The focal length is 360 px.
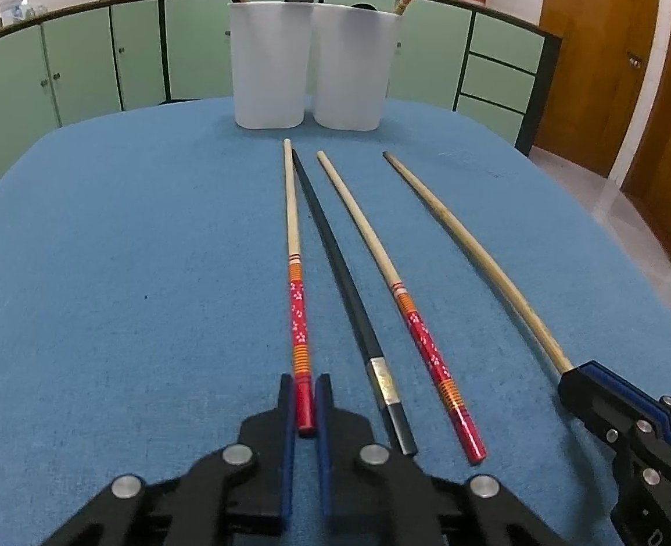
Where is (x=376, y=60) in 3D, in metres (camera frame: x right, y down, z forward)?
(0.040, -0.193, 0.281)

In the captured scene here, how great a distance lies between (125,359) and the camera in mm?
130

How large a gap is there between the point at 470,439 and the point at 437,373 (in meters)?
0.03

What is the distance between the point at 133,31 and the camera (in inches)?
53.52

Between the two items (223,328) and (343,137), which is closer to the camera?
(223,328)

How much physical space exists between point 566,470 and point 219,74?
86.86 inches

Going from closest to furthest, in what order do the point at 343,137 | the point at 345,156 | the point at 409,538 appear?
the point at 409,538
the point at 345,156
the point at 343,137

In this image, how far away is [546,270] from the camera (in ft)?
0.68

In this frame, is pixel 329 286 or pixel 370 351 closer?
pixel 370 351

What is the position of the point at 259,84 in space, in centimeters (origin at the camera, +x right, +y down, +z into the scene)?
(-6.3, -16.9, 28.0)

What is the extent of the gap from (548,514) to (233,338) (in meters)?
0.15

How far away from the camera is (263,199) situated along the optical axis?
0.742ft

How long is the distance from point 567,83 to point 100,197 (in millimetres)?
2665

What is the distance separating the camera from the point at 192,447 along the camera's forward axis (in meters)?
0.11

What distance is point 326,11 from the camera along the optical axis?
0.24m

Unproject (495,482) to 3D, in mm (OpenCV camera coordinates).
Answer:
(37, 45, 64)

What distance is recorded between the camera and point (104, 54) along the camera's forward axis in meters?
1.23

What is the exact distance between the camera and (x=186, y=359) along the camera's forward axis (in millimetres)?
135

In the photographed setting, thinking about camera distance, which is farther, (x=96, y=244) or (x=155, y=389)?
(x=96, y=244)

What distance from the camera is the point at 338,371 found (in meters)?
0.14

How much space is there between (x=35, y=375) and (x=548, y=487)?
22.7 centimetres

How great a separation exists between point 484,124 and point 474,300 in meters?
1.85

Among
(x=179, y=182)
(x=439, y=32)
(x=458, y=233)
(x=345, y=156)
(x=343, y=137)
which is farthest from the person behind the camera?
(x=439, y=32)
